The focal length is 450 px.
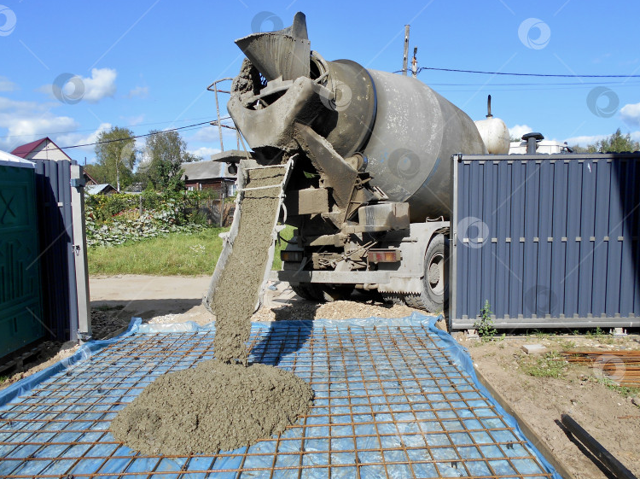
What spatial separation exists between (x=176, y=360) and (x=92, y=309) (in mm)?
3585

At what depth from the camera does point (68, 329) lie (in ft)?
16.9

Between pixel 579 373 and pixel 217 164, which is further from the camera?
pixel 217 164

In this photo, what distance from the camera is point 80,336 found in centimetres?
510

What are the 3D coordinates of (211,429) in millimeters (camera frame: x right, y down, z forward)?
(-703, 1223, 2891)

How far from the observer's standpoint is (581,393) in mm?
3761

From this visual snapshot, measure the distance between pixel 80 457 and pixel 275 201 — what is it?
9.52 ft

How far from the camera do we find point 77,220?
5079 millimetres

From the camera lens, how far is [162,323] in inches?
221

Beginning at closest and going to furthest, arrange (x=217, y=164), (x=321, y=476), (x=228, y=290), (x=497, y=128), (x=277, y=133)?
(x=321, y=476) → (x=228, y=290) → (x=277, y=133) → (x=497, y=128) → (x=217, y=164)

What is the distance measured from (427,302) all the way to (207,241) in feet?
33.0

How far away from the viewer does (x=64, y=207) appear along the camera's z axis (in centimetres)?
508

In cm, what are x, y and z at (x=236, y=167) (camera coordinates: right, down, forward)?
(-106, -91, 570)

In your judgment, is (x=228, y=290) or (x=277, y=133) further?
(x=277, y=133)

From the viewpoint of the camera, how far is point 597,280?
17.0 feet

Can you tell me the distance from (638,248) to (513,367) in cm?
222

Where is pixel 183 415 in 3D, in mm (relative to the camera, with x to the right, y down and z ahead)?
(-905, 1169, 2978)

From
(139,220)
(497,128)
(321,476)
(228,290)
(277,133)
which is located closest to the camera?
(321,476)

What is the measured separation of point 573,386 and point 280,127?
380 centimetres

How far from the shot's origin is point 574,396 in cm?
370

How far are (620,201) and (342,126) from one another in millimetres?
3322

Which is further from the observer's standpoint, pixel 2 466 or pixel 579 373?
pixel 579 373

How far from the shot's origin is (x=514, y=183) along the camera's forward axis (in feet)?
17.0
